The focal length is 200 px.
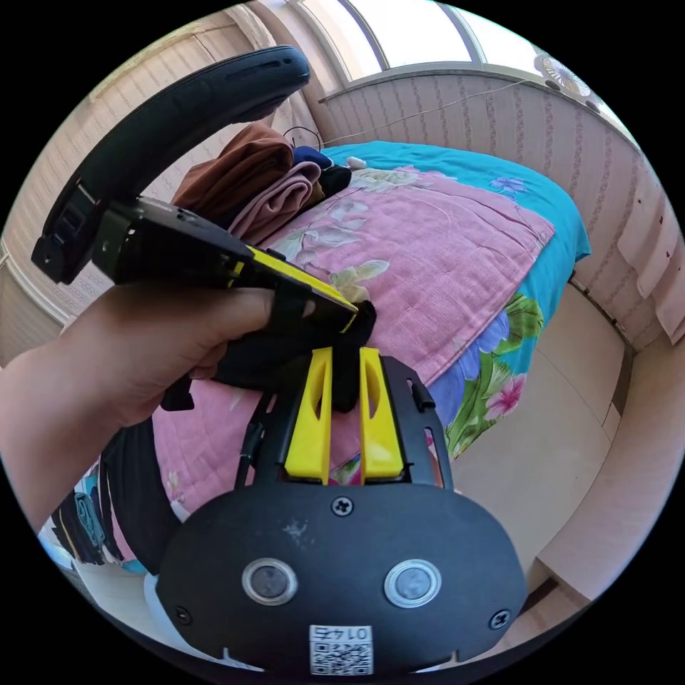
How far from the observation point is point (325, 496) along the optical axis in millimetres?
46

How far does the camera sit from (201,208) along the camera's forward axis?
24.4cm

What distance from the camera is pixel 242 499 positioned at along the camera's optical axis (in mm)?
43

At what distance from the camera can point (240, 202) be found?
27.6 cm

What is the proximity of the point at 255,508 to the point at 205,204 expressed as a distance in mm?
416

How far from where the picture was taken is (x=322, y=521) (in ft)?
0.130

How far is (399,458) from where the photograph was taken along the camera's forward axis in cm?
6.1

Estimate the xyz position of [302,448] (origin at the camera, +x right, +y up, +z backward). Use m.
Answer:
(-0.015, -0.035, -0.064)

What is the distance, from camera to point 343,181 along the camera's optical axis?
35.3cm

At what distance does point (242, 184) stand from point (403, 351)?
0.378m

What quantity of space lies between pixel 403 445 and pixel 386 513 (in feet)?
0.088

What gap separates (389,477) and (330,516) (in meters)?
0.025

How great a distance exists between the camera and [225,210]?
0.898ft

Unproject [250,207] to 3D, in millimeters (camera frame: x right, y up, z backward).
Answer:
(-168, 253, -282)

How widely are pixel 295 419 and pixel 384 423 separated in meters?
0.035

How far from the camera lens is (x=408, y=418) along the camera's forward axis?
0.242ft

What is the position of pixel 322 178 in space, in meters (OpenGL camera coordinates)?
(-0.048, 0.377, -0.343)

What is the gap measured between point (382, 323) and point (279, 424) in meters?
0.131
